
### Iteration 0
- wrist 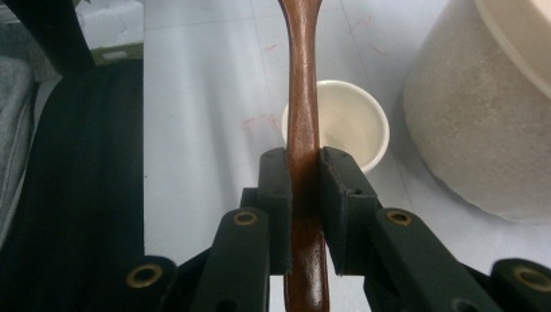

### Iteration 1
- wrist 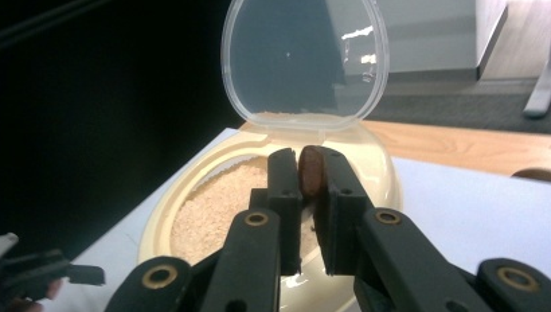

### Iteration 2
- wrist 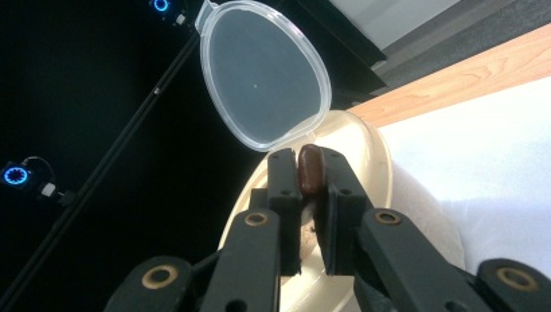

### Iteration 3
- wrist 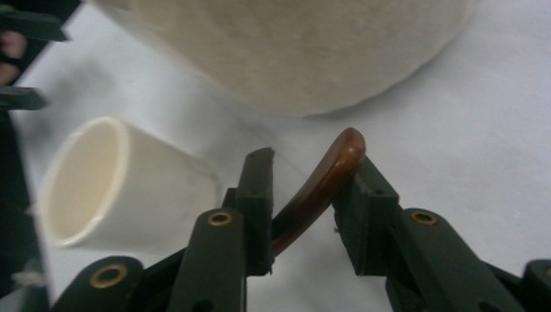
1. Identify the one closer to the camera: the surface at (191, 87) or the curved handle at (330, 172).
It looks like the curved handle at (330, 172) is nearer.
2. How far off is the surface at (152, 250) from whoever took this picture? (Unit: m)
Maybe 0.154 metres.
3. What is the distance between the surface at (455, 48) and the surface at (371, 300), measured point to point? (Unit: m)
Close to 0.124 metres.
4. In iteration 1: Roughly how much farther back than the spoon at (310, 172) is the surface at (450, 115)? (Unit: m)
The surface at (450, 115) is 1.310 metres farther back.
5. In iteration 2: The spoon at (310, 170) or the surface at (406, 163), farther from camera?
Looks like the surface at (406, 163).
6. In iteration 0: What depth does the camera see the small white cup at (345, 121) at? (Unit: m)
Somewhere near 0.203 metres.
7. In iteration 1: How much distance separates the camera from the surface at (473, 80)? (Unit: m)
1.526 metres, roughly.
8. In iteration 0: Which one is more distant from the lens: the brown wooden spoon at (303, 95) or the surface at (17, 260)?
The more distant is the surface at (17, 260).
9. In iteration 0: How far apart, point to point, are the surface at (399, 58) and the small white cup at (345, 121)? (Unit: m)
Roughly 0.125 metres.
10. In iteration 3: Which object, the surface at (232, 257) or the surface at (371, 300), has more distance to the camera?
The surface at (371, 300) sits farther back.
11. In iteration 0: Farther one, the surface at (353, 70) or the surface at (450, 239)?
The surface at (353, 70) is further away.
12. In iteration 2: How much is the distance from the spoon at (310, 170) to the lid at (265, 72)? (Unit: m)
The distance is about 0.169 metres.
